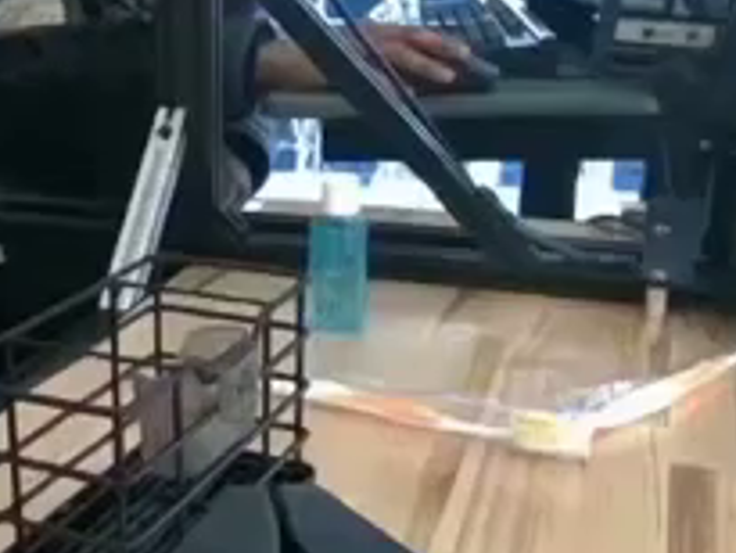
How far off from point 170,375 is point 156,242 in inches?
15.41

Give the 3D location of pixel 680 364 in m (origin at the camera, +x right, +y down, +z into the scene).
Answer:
(0.165, 0.049, 0.663)

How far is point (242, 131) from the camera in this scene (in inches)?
33.53

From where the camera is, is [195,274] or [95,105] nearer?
[195,274]

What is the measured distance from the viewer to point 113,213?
85.7 centimetres

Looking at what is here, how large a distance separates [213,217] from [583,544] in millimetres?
416

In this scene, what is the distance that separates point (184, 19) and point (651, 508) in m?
0.445

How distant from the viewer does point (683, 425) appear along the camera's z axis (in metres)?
0.587

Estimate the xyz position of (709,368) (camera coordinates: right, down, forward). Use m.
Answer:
(0.175, 0.049, 0.643)

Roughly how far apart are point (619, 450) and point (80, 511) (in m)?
0.252

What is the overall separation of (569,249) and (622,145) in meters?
0.365

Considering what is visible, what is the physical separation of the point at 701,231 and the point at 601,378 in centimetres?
17.1

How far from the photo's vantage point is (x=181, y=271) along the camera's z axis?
2.628 feet

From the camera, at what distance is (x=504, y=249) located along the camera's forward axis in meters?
0.773

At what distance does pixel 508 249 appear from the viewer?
30.39 inches

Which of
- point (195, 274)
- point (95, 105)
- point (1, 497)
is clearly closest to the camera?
point (1, 497)

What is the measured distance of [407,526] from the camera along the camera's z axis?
484 millimetres

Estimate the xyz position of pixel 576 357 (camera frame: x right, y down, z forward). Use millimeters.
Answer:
(112, 45, 669)

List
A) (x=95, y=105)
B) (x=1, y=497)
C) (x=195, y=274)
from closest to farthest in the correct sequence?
(x=1, y=497)
(x=195, y=274)
(x=95, y=105)

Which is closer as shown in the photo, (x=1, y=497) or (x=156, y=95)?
(x=1, y=497)

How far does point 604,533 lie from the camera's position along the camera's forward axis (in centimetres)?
48.6

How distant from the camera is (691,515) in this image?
503 mm
